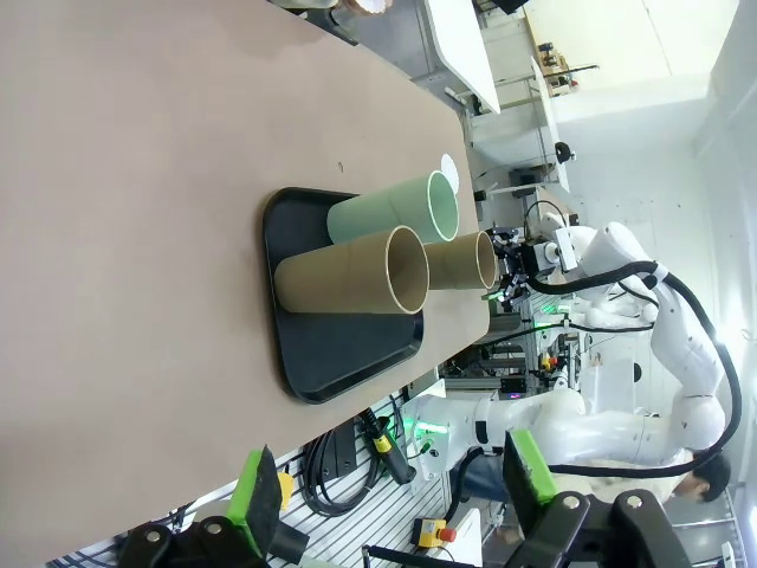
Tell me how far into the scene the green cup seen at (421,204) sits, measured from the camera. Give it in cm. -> 47.7 cm
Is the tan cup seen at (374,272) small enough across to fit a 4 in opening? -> yes
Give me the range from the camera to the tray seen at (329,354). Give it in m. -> 0.548 m
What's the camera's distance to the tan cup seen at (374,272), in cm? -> 38.7 cm
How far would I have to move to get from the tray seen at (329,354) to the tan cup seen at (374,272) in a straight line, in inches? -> 7.8 in
